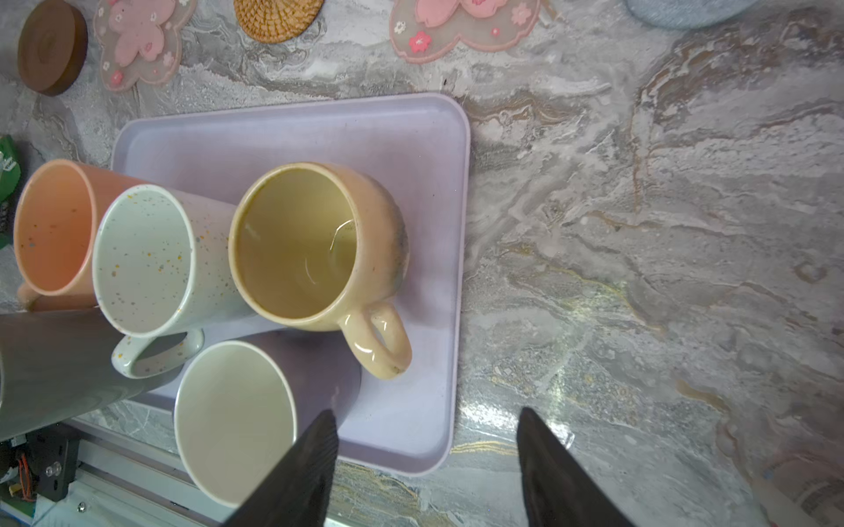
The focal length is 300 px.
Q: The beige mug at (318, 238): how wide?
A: 10.4 cm
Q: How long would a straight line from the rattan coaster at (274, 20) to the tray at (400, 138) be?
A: 17.6 cm
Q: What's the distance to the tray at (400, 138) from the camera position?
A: 24.4 cm
